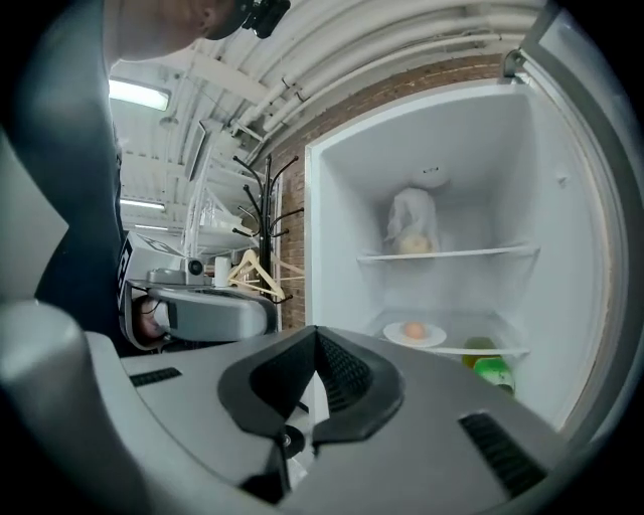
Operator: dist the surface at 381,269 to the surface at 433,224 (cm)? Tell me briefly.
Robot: The surface at 381,269 and the surface at 433,224 sit about 24.5 centimeters from each other.
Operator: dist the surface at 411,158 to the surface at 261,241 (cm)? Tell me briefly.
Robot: The surface at 411,158 and the surface at 261,241 sit about 63.1 centimeters from each other.
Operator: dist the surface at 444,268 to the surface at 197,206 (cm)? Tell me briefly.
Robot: The surface at 444,268 and the surface at 197,206 sit about 125.9 centimeters from each other.
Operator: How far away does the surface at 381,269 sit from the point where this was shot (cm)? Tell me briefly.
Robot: The surface at 381,269 appears at a camera distance of 54.9 centimeters.
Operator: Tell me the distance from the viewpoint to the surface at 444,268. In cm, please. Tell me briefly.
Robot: In camera coordinates, the surface at 444,268 has a depth of 47.4 centimeters.
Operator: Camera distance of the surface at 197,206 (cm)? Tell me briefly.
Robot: The camera sees the surface at 197,206 at a depth of 73.0 centimeters.
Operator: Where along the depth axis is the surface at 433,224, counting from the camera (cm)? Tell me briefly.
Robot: From the lens, the surface at 433,224 is about 36.5 centimeters away.
